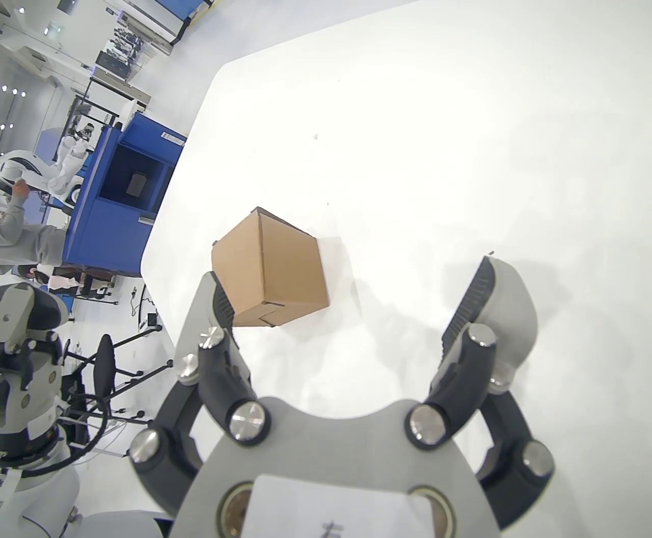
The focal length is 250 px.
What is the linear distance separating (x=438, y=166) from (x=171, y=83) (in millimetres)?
5640

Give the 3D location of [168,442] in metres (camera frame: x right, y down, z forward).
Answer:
(-0.048, 0.052, 0.061)

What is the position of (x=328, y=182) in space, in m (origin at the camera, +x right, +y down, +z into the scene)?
(-0.013, -0.086, 0.288)

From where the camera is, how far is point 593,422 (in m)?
0.13

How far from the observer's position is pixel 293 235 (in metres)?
0.24

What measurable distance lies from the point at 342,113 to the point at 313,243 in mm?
168

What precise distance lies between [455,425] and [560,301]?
0.14 m

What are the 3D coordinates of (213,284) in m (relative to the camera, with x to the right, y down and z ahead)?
(-0.053, 0.012, 0.100)

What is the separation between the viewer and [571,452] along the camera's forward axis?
12.9cm

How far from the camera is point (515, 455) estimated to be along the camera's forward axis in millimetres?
63

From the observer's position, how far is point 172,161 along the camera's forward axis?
106.6 centimetres

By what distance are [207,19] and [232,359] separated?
5.90m

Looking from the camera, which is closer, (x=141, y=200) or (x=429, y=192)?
(x=429, y=192)

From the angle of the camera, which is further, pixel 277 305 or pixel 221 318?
pixel 277 305

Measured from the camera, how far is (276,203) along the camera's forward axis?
337mm

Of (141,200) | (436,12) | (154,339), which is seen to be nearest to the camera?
(436,12)

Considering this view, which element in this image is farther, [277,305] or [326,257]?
[326,257]

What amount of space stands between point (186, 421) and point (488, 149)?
0.25 m

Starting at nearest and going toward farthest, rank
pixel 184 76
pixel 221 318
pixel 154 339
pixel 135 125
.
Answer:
1. pixel 221 318
2. pixel 135 125
3. pixel 154 339
4. pixel 184 76

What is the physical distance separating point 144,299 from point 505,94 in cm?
370.2

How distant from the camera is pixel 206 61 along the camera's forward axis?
318.0 cm

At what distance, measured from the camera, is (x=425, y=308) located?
0.20 meters

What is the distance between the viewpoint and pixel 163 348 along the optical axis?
85.42 inches
